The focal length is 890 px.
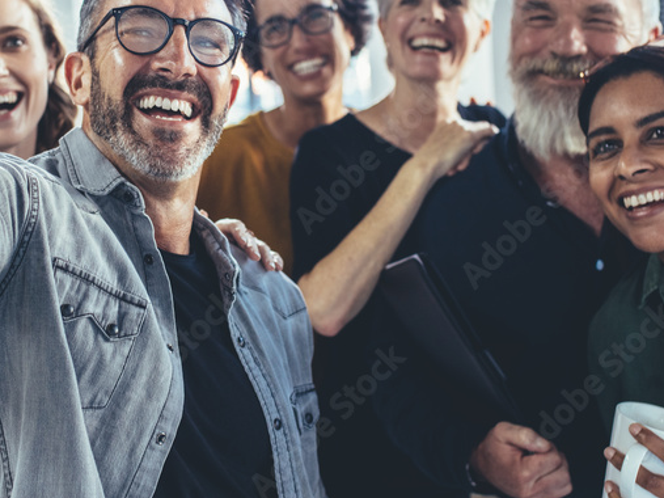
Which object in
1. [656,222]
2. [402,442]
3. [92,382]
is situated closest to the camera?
[92,382]

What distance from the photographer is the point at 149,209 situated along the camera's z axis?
3.97 ft

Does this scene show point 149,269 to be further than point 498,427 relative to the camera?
No

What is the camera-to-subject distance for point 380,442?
1.72 metres

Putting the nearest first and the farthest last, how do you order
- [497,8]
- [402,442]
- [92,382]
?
1. [92,382]
2. [402,442]
3. [497,8]

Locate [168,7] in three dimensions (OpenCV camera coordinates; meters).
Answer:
(-0.23, -0.34, 1.20)

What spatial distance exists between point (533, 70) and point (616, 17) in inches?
6.7

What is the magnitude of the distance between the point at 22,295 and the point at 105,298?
0.11 meters

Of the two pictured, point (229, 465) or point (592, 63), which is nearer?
point (229, 465)

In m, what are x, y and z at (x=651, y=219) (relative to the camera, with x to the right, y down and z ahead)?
(0.45, -0.04, 1.33)

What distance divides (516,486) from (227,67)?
79 cm

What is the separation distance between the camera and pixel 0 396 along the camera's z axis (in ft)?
3.15

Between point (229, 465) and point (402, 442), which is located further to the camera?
point (402, 442)

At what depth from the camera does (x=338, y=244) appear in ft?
5.63

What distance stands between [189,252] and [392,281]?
1.20ft

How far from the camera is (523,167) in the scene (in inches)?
65.6

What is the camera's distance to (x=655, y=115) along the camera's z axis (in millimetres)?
1354

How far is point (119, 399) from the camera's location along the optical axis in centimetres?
103

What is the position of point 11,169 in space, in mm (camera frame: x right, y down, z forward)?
(-346, -85, 922)

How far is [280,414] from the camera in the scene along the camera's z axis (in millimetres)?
1253

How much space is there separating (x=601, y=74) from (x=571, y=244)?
0.31 m

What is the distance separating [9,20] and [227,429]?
37.2 inches

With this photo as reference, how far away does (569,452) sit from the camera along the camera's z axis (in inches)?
61.5
